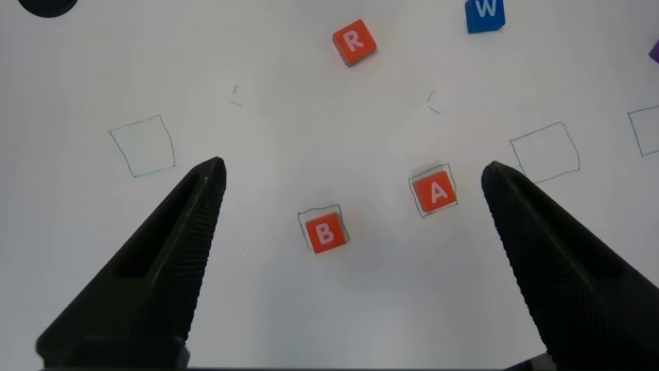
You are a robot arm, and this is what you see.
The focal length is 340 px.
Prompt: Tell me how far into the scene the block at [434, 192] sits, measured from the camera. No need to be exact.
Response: 0.31 meters

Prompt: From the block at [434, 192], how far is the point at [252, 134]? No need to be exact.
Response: 0.18 meters

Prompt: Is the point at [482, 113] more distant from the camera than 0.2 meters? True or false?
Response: True

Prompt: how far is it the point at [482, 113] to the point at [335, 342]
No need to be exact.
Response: 0.26 meters

